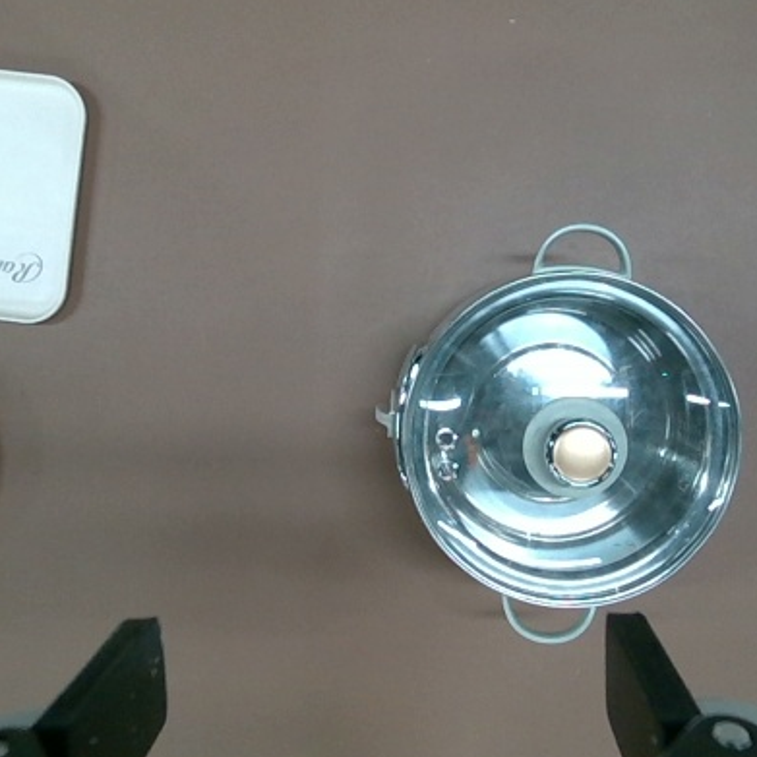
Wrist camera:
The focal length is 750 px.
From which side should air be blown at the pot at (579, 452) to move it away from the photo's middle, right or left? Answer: Left
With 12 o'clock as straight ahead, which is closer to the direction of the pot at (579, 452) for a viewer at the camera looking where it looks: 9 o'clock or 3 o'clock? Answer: 3 o'clock
